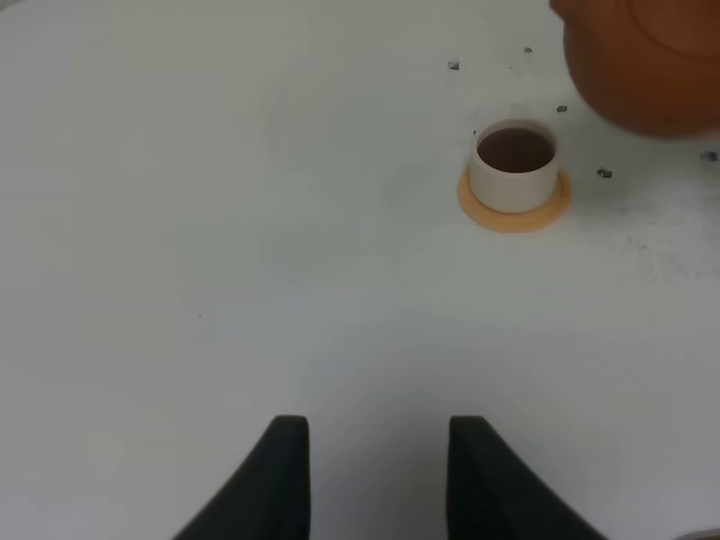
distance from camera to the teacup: 17.4 inches
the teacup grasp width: 2.1 inches
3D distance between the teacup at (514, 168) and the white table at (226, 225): 7.6 inches
